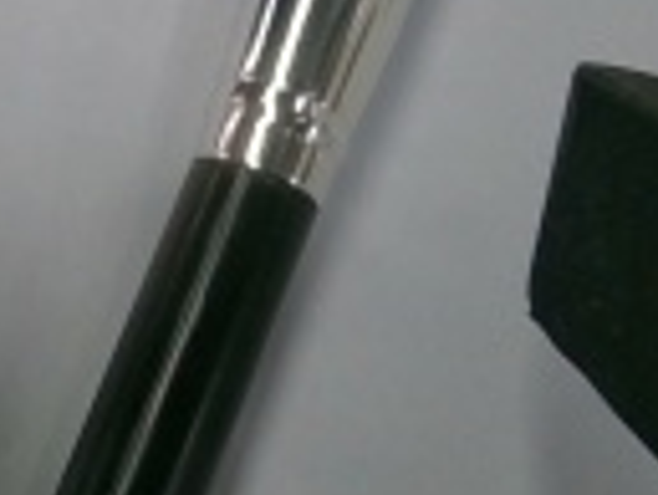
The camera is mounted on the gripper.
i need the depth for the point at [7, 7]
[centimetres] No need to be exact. 15 centimetres
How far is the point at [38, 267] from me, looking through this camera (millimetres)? 144 millimetres
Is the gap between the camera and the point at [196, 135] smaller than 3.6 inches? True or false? false
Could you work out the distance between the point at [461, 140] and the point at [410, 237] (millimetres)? 15 millimetres
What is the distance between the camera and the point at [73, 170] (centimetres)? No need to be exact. 15 centimetres
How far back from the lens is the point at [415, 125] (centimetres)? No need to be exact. 16 centimetres
